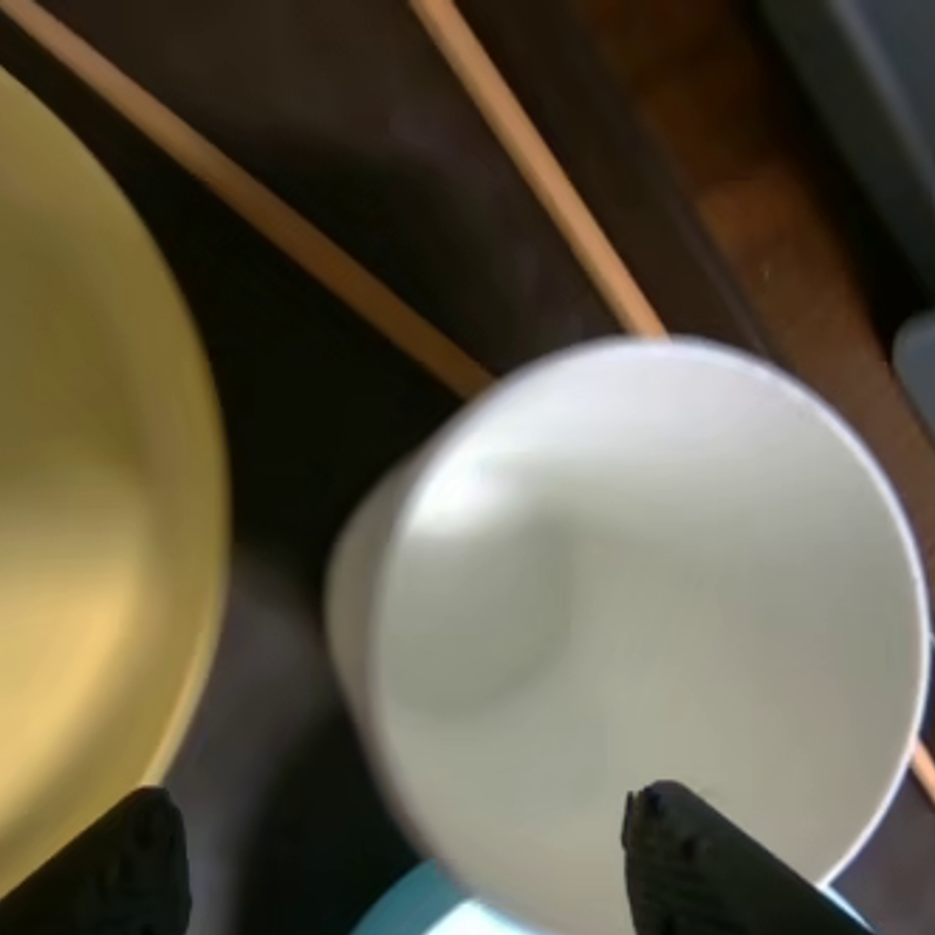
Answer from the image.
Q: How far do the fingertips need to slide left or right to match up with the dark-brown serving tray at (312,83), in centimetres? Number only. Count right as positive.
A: -1.7
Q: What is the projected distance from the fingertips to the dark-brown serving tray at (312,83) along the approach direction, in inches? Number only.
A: 5.3
